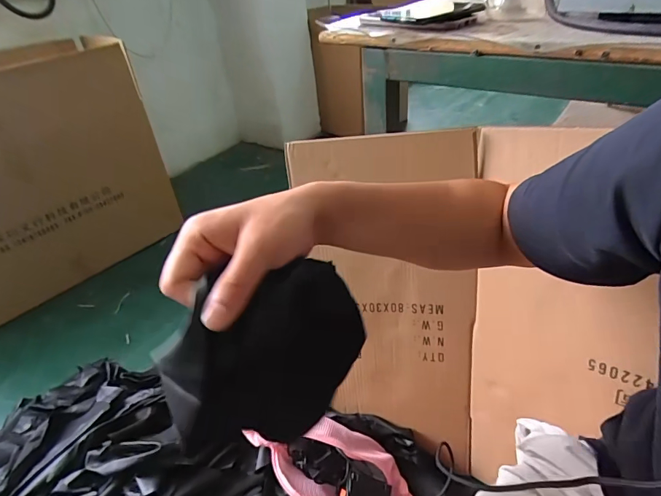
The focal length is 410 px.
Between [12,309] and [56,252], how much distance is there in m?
0.215

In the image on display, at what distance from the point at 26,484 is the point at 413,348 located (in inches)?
28.74

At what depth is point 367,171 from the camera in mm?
644

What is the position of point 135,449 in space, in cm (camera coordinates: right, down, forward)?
(-34.2, 35.4, 72.5)

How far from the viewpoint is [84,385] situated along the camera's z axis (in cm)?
98.4

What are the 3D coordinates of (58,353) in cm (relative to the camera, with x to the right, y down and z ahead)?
(-81.8, 31.7, 124.0)

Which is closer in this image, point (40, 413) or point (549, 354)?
point (549, 354)

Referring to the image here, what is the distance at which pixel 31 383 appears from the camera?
1170 mm

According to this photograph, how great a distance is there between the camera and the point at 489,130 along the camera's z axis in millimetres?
558

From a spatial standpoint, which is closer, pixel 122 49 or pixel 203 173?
pixel 122 49

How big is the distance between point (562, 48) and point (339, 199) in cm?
30.0

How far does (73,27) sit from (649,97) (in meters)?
1.806

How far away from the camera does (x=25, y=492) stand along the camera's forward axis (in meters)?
0.714

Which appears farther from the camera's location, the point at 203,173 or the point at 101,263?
the point at 203,173

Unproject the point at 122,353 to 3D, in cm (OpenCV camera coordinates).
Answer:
(-61.6, 31.1, 121.8)

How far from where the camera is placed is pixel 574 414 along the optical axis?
2.054 feet

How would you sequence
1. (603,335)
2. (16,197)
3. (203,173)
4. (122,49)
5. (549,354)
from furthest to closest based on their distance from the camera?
(203,173) > (122,49) > (16,197) > (549,354) > (603,335)

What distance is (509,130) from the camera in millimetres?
543

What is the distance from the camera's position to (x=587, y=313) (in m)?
0.543

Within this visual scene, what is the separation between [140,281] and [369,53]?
1285mm

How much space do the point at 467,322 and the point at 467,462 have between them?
0.303 metres

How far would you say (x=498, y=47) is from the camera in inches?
18.42

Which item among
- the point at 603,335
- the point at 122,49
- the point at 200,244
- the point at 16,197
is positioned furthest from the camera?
the point at 122,49
